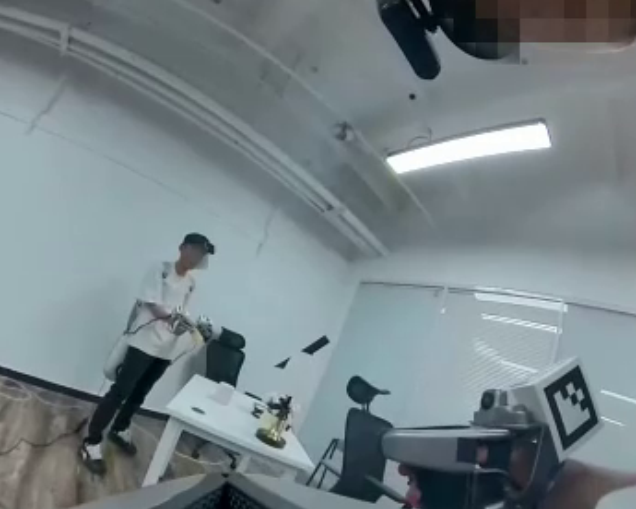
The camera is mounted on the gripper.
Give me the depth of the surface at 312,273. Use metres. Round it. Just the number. 3.5
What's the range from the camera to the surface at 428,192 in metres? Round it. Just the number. 3.6
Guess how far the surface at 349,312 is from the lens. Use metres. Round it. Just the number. 3.6
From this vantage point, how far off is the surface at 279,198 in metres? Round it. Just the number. 3.3
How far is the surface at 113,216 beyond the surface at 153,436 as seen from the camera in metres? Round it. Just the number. 0.4
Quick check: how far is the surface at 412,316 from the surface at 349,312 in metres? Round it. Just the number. 0.9
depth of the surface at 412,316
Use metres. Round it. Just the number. 3.0
